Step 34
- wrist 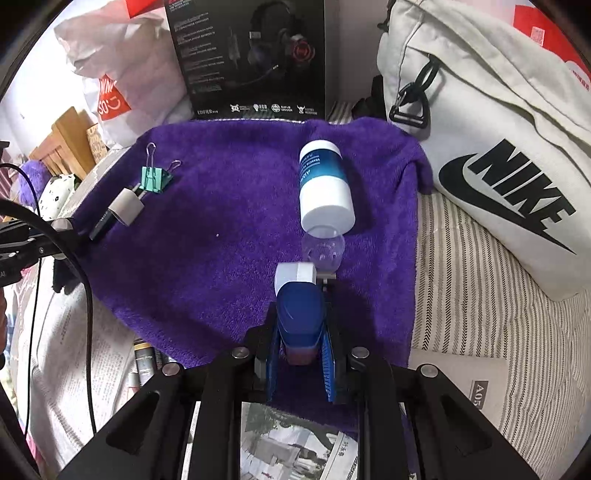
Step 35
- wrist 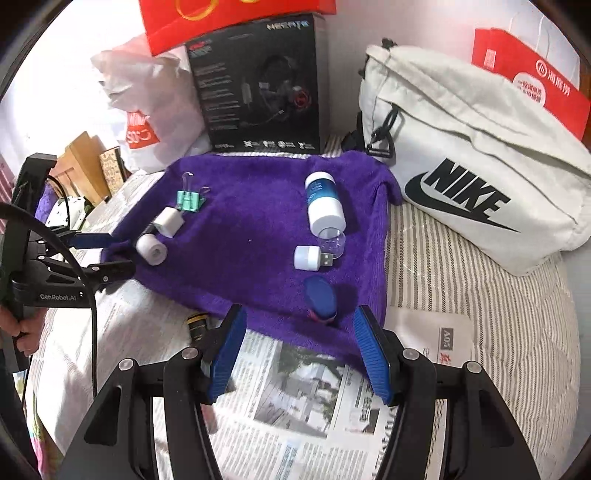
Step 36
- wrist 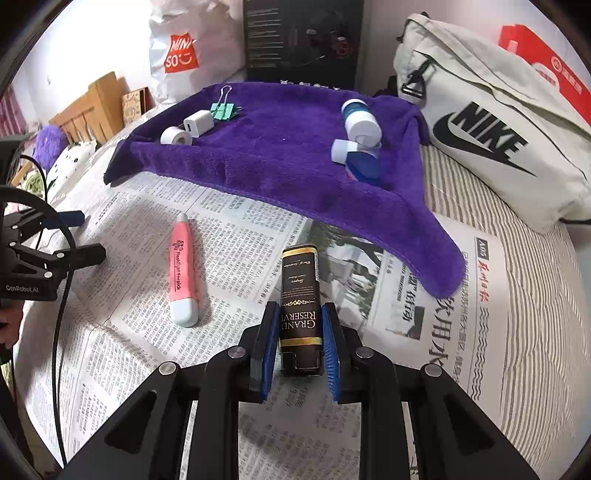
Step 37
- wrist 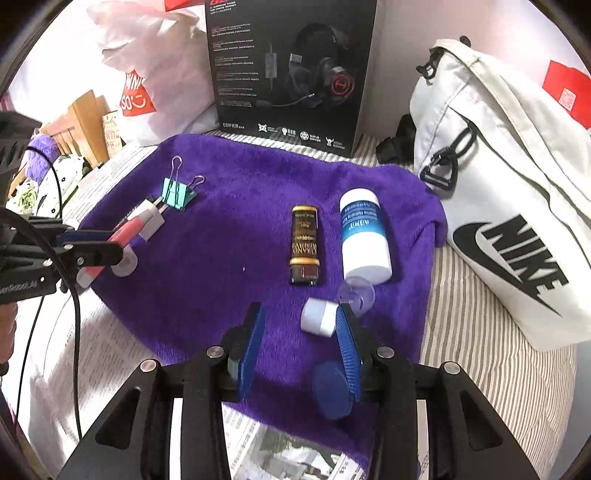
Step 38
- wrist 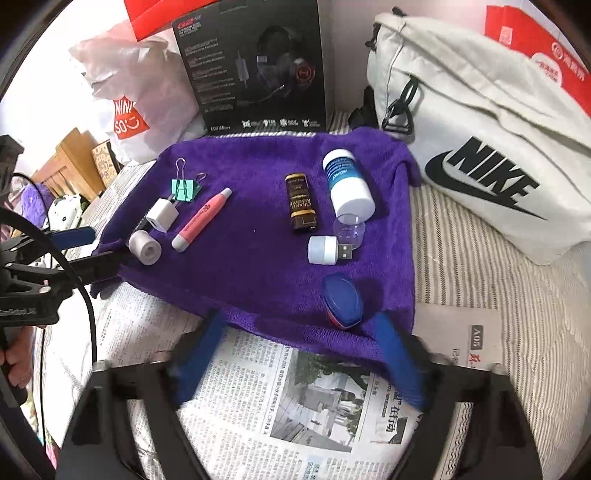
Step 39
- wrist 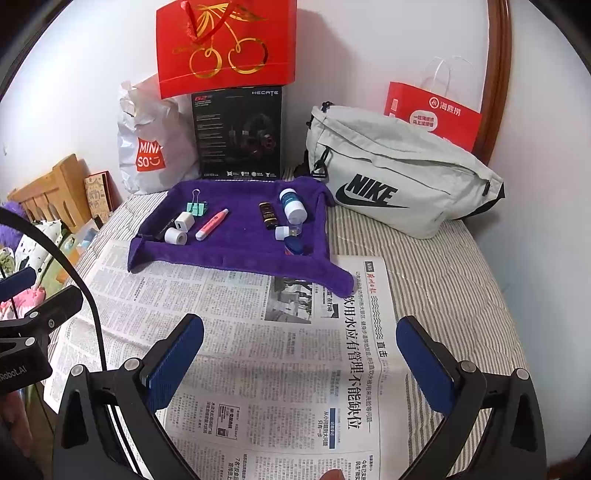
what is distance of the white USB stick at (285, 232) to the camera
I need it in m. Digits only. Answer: 0.369
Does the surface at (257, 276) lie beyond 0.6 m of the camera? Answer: No
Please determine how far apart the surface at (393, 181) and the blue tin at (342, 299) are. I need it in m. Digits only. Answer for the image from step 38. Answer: 0.144
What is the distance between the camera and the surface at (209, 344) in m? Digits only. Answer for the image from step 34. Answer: 0.123
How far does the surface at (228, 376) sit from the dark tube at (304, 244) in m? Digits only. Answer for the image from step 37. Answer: 0.127
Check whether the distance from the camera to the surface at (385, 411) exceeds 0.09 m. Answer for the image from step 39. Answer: Yes
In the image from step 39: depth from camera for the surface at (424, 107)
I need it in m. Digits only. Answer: 0.371
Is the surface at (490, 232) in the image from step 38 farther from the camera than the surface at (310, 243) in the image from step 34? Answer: Yes
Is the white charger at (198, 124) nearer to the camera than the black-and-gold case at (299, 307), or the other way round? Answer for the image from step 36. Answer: black-and-gold case
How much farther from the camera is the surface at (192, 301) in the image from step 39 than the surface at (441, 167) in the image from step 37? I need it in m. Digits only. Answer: 0.140
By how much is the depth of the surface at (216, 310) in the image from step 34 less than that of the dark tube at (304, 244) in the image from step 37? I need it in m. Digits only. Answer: 0.043
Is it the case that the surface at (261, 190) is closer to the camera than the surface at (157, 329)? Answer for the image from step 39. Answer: No
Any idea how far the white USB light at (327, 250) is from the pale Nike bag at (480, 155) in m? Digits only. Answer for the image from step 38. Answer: 0.171
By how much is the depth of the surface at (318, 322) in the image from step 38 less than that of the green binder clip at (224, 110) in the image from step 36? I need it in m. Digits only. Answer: 0.093
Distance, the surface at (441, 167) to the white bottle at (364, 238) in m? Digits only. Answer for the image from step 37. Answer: 0.095
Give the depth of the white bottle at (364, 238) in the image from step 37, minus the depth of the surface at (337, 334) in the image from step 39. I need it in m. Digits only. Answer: -0.115
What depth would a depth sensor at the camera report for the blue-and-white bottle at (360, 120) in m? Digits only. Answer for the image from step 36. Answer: 0.195
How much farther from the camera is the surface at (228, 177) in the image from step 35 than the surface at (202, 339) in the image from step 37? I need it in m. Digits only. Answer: 0.169
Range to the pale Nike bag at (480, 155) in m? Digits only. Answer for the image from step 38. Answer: 0.145
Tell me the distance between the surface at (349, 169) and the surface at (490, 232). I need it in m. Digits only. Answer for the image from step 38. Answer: 0.180
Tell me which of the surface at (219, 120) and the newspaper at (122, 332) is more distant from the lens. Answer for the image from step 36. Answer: surface at (219, 120)
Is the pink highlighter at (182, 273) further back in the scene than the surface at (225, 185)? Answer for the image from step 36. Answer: No
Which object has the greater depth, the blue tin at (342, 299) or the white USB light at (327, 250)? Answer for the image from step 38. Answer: white USB light
